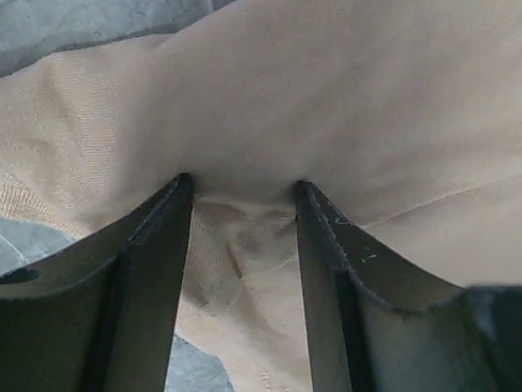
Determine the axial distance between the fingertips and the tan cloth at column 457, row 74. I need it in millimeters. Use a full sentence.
To be level with the tan cloth at column 457, row 74, the gripper must still advance 16 millimeters.
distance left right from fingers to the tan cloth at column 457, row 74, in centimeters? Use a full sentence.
Measured left/right from the fingertips, the tan cloth at column 457, row 74 sits 6 centimeters right.
